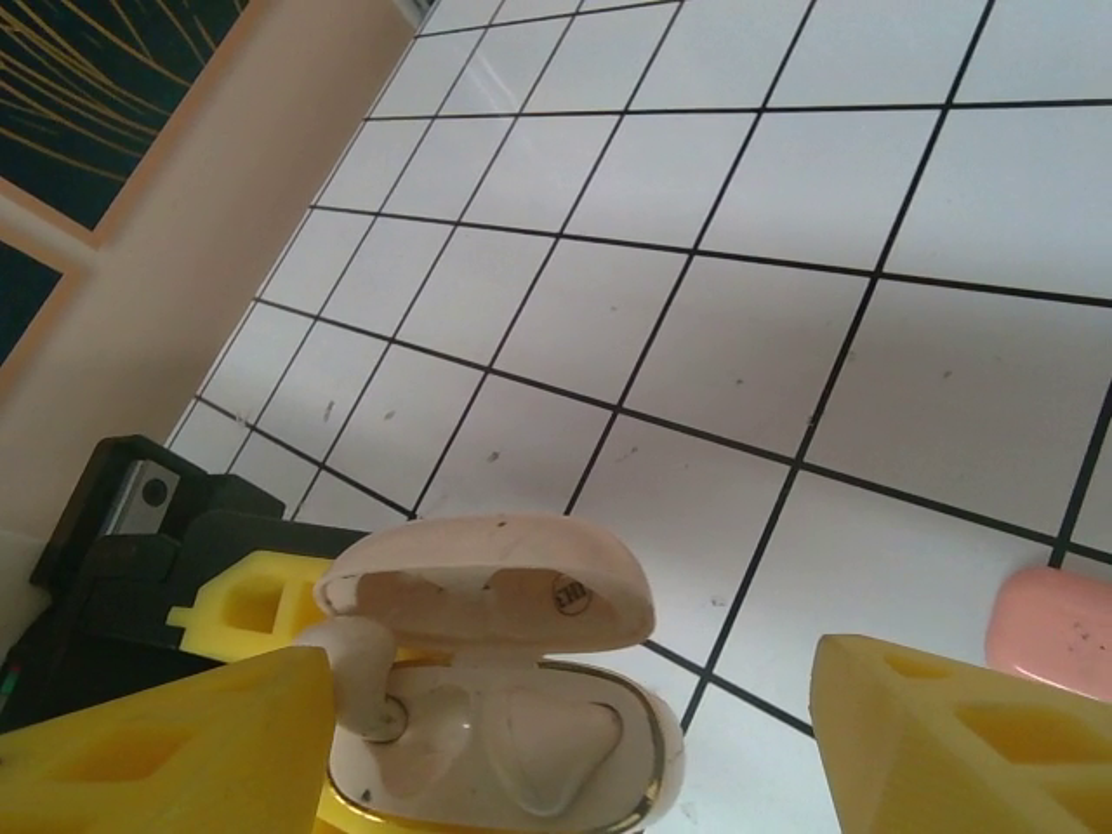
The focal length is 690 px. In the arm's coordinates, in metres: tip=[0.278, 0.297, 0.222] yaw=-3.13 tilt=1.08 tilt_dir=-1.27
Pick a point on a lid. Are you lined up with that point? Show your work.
Lid: at (496, 582)
Going straight down, the gripper lands at: (610, 691)
Offset right in the picture ≈ -0.013 m
Offset up in the picture ≈ 0.016 m
Picture right, in the arm's axes = (cos(yaw), sin(yaw)) = (cos(-3.13), sin(-3.13)) = (-1.000, -0.012)
Picture up, in the arm's axes = (-sin(yaw), cos(yaw)) = (0.012, -1.000)
Move = offset right × picture right + offset up × picture up = -0.013 × (-1.000, -0.012) + 0.016 × (0.012, -1.000) = (0.013, -0.016) m
New position = tip + move = (0.278, 0.297) + (0.013, -0.016) = (0.291, 0.281) m
Length of the move = √(0.013² + (-0.016)²) = 0.021 m
Lined up (within 0.02 m)? 0.021 ≥ 0.02, so no
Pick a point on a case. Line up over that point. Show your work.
Case: at (523, 739)
Going straight down, the gripper lands at: (610, 691)
Offset right in the picture ≈ -0.012 m
Offset up in the picture ≈ -0.006 m
Picture right, in the arm's axes = (cos(yaw), sin(yaw)) = (cos(-3.13), sin(-3.13)) = (-1.000, -0.012)
Picture up, in the arm's axes = (-sin(yaw), cos(yaw)) = (0.012, -1.000)
Move = offset right × picture right + offset up × picture up = -0.012 × (-1.000, -0.012) + (-0.006) × (0.012, -1.000) = (0.012, 0.006) m
New position = tip + move = (0.278, 0.297) + (0.012, 0.006) = (0.290, 0.303) m
Length of the move = √(0.012² + 0.006²) = 0.013 m
Lined up already (within 0.02 m)? 0.013 < 0.02, so yes
